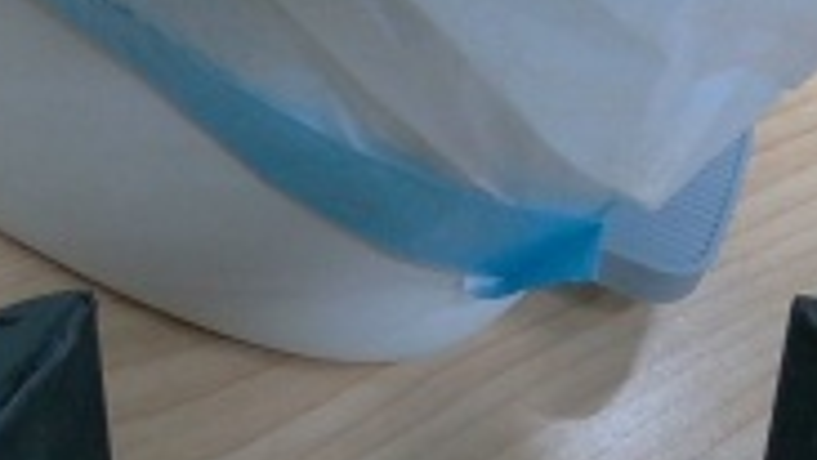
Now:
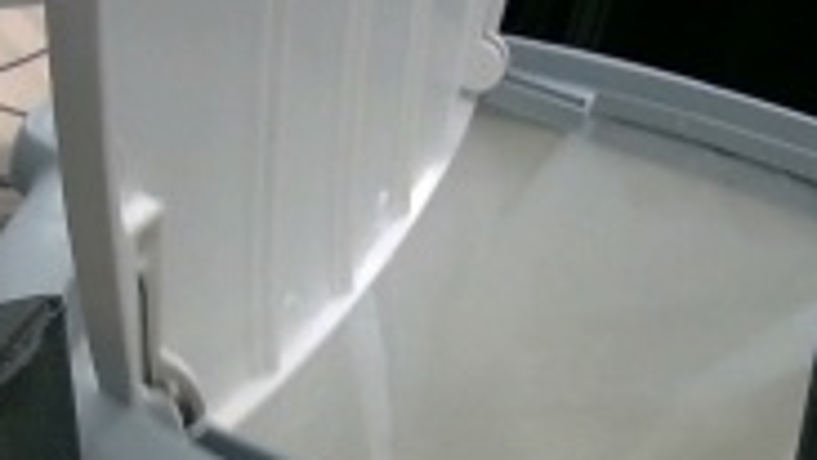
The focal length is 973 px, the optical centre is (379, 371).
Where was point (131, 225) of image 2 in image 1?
out of view
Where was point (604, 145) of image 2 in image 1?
out of view
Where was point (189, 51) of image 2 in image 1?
out of view
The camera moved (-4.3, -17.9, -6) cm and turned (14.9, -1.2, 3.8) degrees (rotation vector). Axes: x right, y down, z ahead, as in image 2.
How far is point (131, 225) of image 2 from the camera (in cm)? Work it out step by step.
Match in image 1: out of view, so can't triangulate
Depth by eye ≈ 9.7 cm
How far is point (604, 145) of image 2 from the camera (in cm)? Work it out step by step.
Match in image 1: out of view, so can't triangulate
Depth by eye ≈ 24.5 cm
